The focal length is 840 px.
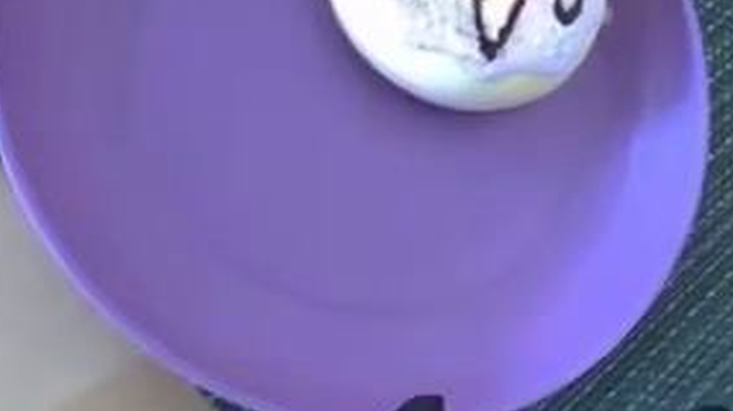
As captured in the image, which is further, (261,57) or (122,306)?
(261,57)

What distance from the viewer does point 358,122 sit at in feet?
0.809

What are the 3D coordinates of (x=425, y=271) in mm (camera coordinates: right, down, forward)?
(18, 19, 242)

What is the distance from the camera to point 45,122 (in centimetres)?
21.3

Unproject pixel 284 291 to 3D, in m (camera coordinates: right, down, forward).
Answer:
(-0.021, 0.024, 0.230)

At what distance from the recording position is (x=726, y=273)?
0.274 meters

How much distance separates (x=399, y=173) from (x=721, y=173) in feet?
0.392

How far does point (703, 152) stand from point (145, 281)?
0.163 metres

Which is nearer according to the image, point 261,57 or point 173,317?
point 173,317

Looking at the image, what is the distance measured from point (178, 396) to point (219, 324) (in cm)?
2.6

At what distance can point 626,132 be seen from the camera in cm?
26.3

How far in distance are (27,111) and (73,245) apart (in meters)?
0.033

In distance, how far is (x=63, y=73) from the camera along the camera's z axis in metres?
0.221

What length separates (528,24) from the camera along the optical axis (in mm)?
231

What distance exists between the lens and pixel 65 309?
223 millimetres

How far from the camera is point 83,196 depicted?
21.2 centimetres

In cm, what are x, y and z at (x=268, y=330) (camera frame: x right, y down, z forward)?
(-2.5, 3.3, 22.2)

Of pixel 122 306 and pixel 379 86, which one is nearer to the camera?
pixel 122 306

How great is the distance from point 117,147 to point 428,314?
0.303 ft

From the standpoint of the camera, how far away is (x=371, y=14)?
22.4 cm

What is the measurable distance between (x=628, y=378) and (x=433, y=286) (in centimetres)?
7.4
